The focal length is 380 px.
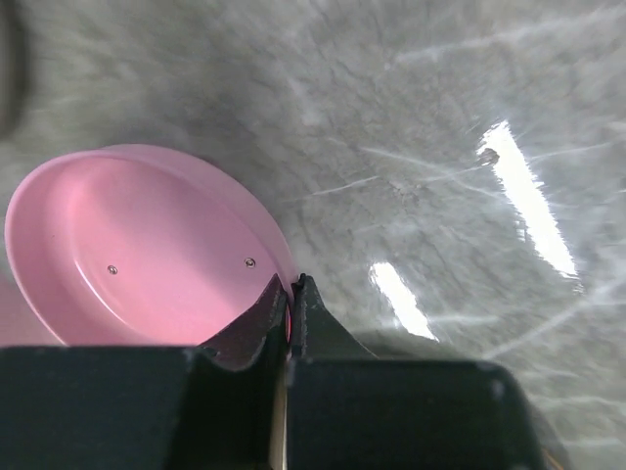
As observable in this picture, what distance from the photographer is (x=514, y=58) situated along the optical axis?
0.511ft

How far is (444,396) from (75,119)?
0.709 feet

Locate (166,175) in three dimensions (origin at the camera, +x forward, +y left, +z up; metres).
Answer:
(0.134, 0.051, 0.022)

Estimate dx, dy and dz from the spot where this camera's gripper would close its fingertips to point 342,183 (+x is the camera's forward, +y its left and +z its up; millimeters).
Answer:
(32, -21, 43)

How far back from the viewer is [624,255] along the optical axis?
0.173 meters

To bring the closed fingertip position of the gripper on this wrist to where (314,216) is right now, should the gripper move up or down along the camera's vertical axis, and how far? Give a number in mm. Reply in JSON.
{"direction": "up", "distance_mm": 28}

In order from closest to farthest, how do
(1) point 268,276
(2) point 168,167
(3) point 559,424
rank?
(2) point 168,167 < (1) point 268,276 < (3) point 559,424

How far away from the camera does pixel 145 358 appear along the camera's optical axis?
34 mm

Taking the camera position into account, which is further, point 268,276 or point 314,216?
point 314,216

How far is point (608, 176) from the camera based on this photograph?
164 millimetres

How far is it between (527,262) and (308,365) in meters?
0.179

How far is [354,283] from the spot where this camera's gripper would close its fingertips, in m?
0.054

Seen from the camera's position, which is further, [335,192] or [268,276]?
[335,192]

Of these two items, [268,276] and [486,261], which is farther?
[486,261]

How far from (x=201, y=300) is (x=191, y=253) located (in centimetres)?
2.3

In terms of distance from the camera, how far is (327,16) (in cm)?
16.1

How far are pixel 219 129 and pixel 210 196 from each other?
0.082 metres

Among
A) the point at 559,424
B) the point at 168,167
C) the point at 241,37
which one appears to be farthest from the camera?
the point at 559,424

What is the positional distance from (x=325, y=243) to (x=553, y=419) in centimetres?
15.6

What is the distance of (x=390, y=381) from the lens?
0.107ft

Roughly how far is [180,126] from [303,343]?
0.462ft

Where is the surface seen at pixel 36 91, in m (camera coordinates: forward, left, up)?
(0.188, 0.137, 0.072)

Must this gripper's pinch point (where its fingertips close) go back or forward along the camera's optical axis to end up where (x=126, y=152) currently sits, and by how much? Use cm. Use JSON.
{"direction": "back", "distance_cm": 3.5}

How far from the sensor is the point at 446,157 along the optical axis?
0.562ft

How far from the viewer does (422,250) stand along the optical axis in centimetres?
18.5

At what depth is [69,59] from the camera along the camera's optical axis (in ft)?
0.594

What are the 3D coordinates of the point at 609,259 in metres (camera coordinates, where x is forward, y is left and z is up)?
(0.175, -0.138, -0.010)
